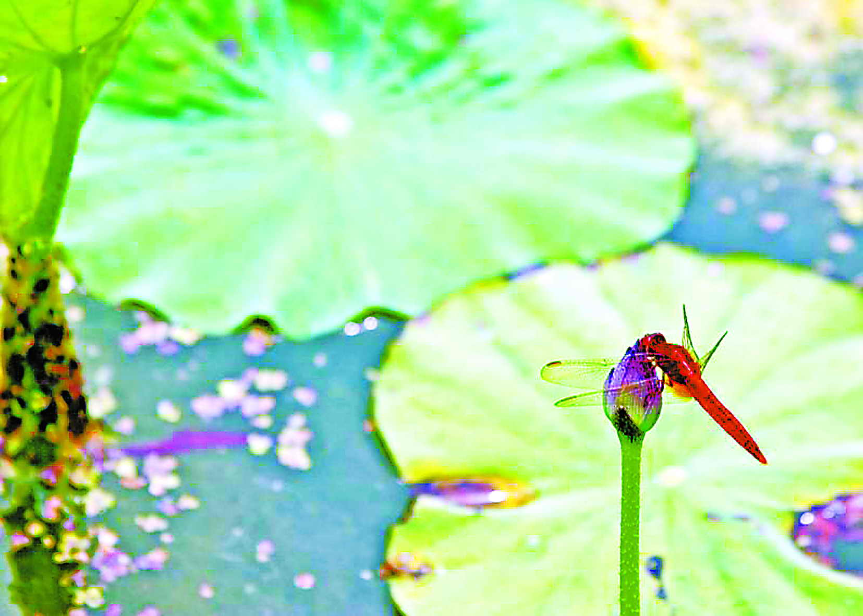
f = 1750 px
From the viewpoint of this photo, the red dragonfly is 34.6 cm away.
